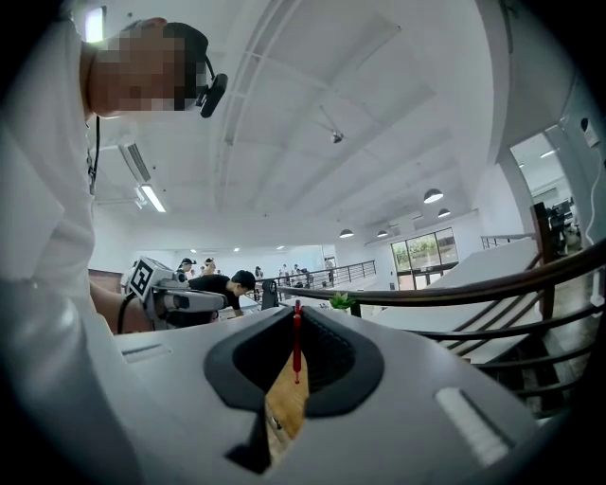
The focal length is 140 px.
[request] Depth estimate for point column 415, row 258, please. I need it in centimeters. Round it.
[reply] It's roughly 647 centimeters from the lens.
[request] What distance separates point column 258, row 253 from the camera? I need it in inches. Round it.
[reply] Maybe 244 inches.
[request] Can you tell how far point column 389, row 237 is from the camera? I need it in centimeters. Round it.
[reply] Roughly 663 centimeters from the viewpoint.
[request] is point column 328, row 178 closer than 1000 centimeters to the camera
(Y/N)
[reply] Y
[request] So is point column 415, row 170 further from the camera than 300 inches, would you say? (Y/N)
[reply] N
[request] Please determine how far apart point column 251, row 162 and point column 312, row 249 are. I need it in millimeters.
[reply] Around 4727 millimeters.
